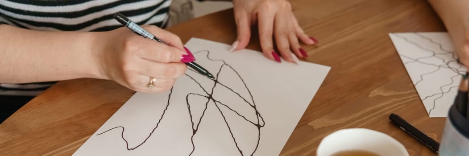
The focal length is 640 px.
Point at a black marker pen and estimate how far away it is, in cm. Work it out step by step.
Position in the image: (154, 38)
Opposite edges: (114, 14), (214, 77)
Apparent size = √((214 - 114)² + (77 - 14)²) = 118 px
Real size ≈ 13.0 cm
Depth = focal length × real size / apparent size = 640 × 13.0 / 118 = 70.5 cm
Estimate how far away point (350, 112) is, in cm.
71.2
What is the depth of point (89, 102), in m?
0.740
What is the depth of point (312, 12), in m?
0.910
